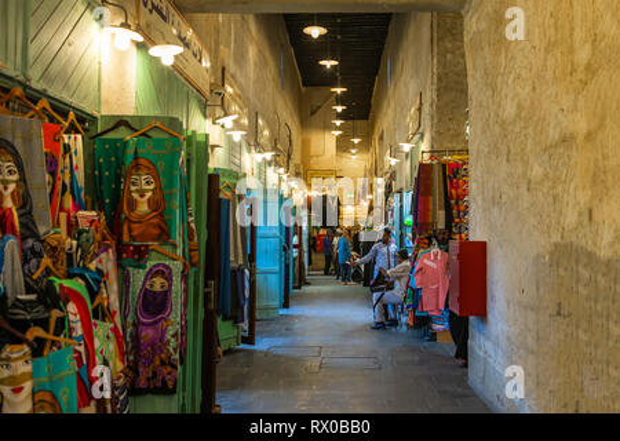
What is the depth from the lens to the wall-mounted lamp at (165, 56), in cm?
426.6
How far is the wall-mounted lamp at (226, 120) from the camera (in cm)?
668.9
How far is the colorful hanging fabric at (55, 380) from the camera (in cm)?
213.3
